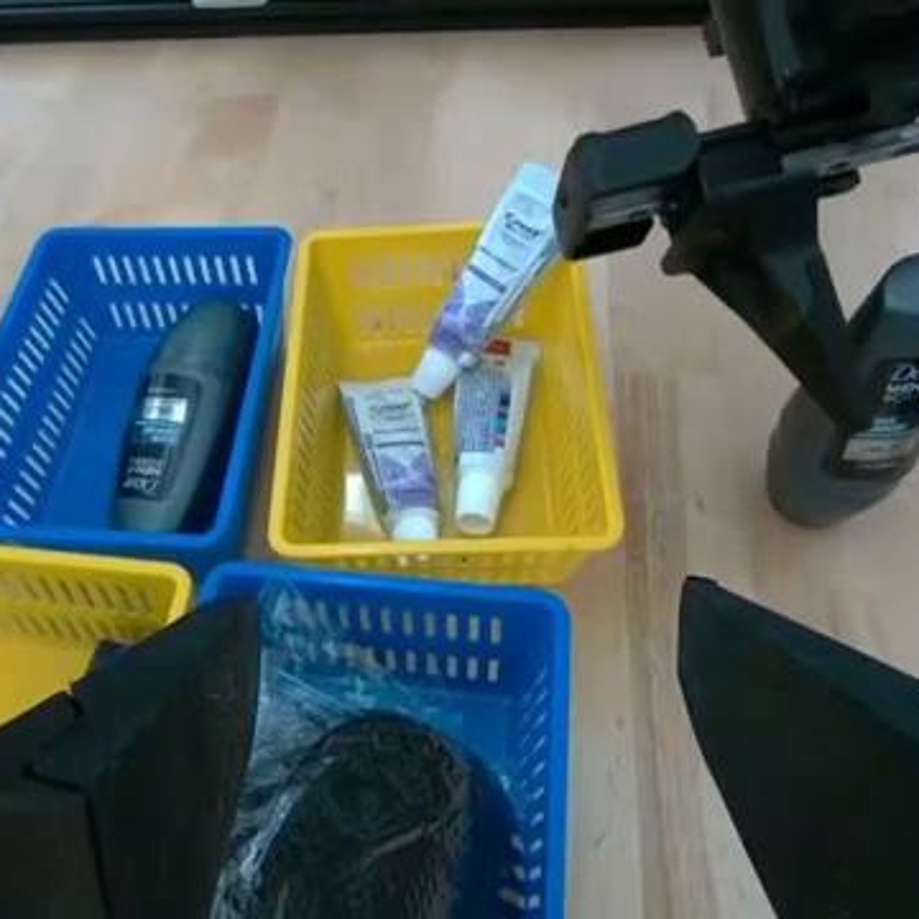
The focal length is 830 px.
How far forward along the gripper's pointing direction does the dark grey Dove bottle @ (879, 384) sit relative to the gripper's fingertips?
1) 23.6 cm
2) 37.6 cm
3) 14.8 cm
3
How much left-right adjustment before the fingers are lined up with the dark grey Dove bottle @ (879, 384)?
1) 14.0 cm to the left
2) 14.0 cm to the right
2
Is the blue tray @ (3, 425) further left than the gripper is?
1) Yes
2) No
1
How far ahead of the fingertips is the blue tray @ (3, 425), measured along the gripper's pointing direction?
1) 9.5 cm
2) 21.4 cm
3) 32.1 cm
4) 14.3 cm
2
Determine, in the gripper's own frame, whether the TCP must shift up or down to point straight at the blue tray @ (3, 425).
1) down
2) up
1
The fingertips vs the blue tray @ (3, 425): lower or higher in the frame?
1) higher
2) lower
2
